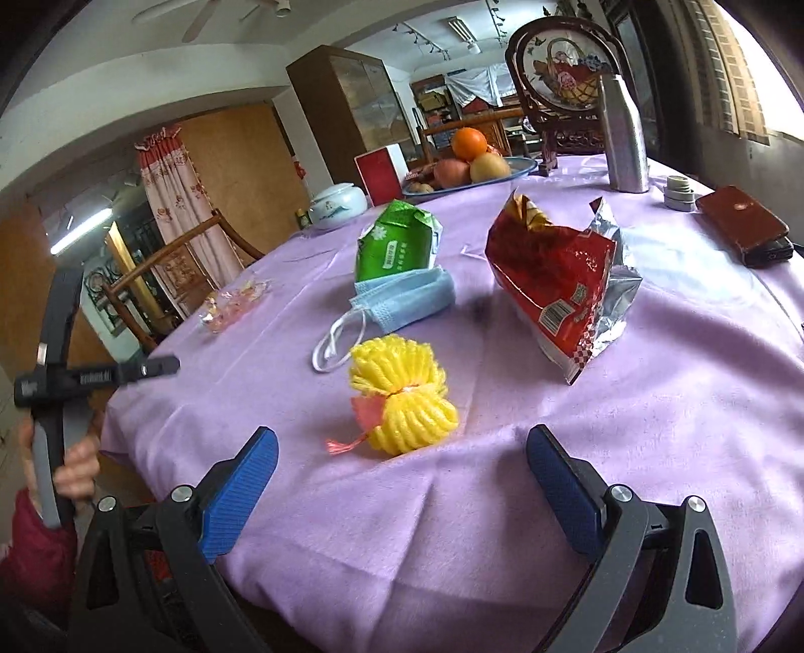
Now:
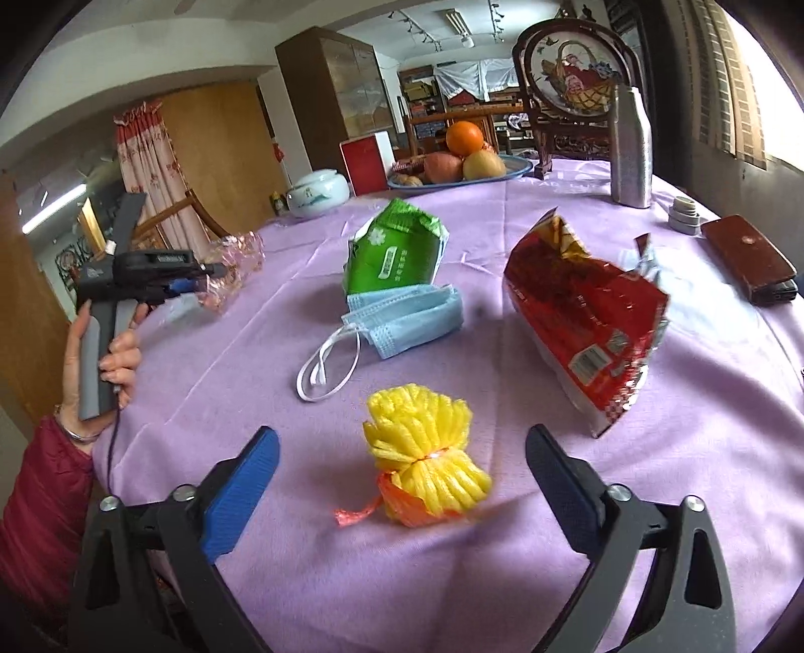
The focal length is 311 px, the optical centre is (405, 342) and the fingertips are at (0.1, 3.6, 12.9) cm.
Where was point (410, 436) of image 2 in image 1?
[380, 370]
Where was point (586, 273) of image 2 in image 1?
[550, 239]
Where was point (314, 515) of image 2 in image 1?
[315, 453]
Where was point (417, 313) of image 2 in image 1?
[411, 290]
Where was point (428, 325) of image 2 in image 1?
[421, 300]
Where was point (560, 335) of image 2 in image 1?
[531, 296]
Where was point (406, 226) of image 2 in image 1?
[404, 222]
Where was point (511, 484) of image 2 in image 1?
[486, 423]
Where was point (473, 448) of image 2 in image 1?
[455, 396]
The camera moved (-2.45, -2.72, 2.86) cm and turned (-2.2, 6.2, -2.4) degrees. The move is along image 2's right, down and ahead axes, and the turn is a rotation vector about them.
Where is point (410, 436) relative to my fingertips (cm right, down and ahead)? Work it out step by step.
Match in image 1: (380, 370)
Lens distortion: small
With the camera's turn undone = (380, 370) rotated by (2.2, -6.2, 2.4) degrees = (345, 357)
Parallax in y = 357 − 436 = -79 px
Pixels from centre = 357 − 342 = 15 px
Depth = (focal length × move down − pixels from centre × move ahead) ÷ parallax = (311 × (-2.72) − 15 × 2.86) ÷ (-79) = (-845.92 − 42.9) ÷ (-79) = -888.82 ÷ (-79) = 11.3 cm
Right of the camera = (x − centre x) × depth ÷ focal length = (410 − 405) × 11.3 ÷ 311 = 0.2 cm
Down from the camera = (y − centre y) × depth ÷ focal length = (436 − 342) × 11.3 ÷ 311 = 3.4 cm
From the fingertips = (right, down, depth) − fingertips = (0.2, 3.4, 11.3) − (0.1, 3.6, 12.9) = (0.1, -0.2, -1.6) cm
Between the fingers? yes
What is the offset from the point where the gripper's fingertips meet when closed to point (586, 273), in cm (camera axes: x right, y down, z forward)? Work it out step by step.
Match in image 1: (550, 239)
Lens distortion: too large to triangulate
Depth by eye ≈ 13.8 cm
Right of the camera ≈ 9.3 cm
Down from the camera ≈ -3.5 cm
From the fingertips = (right, down, depth) − fingertips = (9.3, -3.5, 13.8) − (0.1, 3.6, 12.9) = (9.2, -7.1, 0.9) cm
Between the fingers? no
